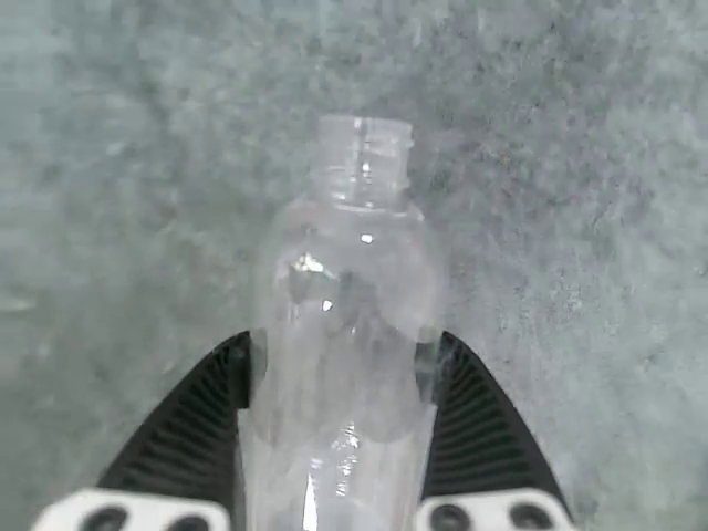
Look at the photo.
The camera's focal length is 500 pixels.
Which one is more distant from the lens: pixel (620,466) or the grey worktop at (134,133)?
pixel (620,466)
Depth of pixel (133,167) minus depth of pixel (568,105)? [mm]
-23 millimetres
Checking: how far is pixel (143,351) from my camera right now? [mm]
169 millimetres
